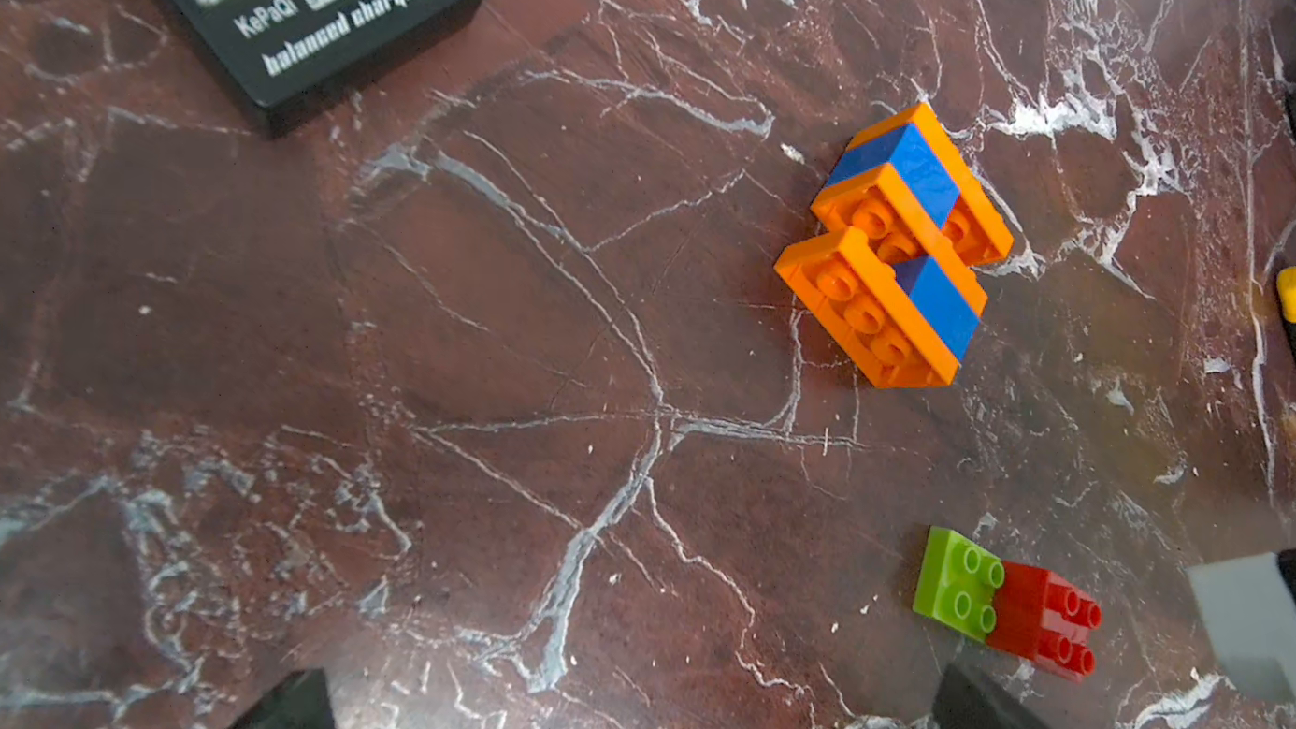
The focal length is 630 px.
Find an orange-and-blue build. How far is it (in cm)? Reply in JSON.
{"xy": [885, 281], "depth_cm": 20.3}
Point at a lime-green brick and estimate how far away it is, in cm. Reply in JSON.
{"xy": [960, 573], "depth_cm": 23.9}
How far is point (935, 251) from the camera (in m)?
0.215
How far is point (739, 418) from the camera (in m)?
0.210
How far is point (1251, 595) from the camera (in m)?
0.165
